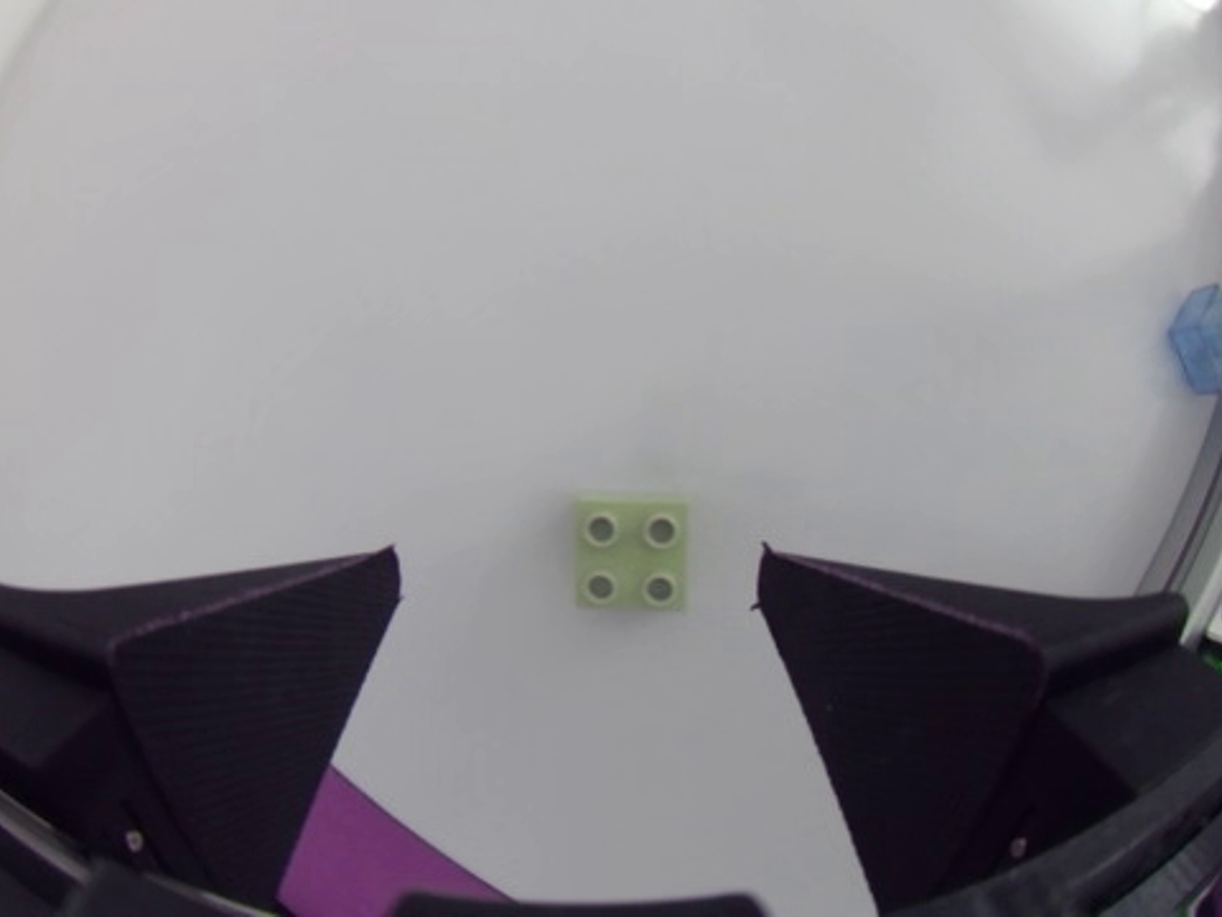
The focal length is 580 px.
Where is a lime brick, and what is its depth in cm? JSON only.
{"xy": [632, 554], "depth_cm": 15.2}
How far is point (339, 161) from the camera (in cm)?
19.2
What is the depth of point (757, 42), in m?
0.167
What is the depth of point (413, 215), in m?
0.186
